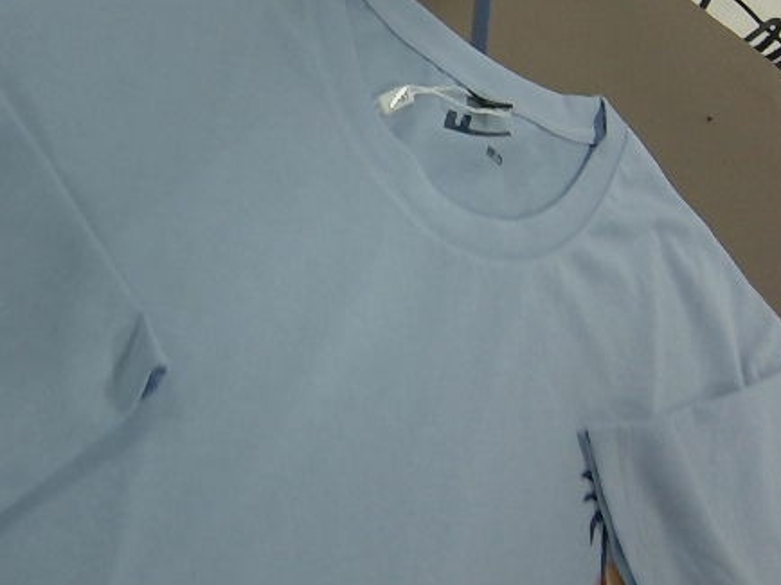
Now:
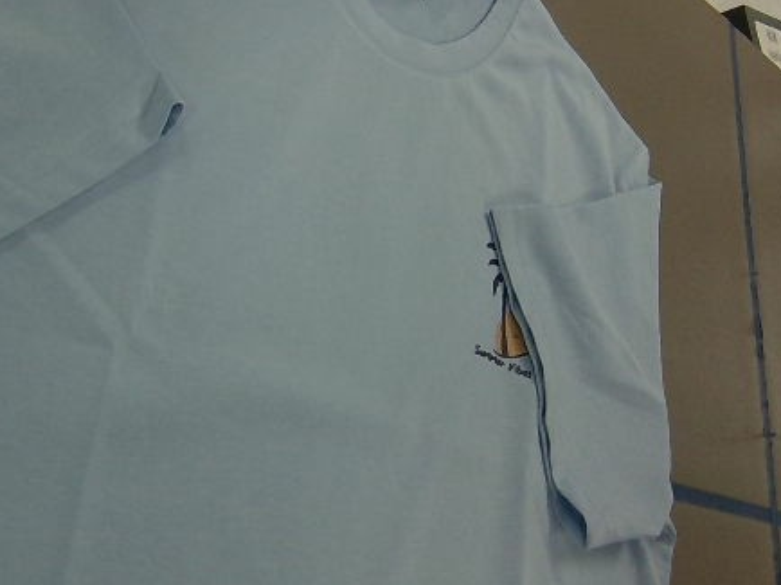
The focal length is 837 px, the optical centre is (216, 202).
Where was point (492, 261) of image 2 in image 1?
[588, 497]
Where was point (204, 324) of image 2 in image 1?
out of view
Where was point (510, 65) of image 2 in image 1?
[608, 236]
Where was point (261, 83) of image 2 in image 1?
[282, 307]
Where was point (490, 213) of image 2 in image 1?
[585, 432]
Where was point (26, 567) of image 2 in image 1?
out of view
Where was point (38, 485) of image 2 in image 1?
out of view
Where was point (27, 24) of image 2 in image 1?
out of view
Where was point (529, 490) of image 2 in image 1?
out of view
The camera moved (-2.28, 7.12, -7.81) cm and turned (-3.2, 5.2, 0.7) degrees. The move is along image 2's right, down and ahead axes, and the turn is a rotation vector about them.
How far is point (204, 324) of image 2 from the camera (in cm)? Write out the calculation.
In image 1: out of view, so can't triangulate
Estimated depth ≈ 31.8 cm
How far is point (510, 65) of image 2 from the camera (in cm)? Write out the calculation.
In image 1: (608, 236)
Lens distortion: small
Corrected for the turn = (608, 236) rotated by (3.2, -5.2, -0.7) degrees = (519, 185)
Disparity in y = 185 - 65 = 120 px
Pixels from centre = 185 - 202 = -17 px
Depth = (focal length × move down - pixels from centre × move ahead) / disparity = (837 × 7.12 - (-17) × (-7.81)) / 120 = (5959.44 - 132.77) / 120 = 5826.67 / 120 = 48.6 cm
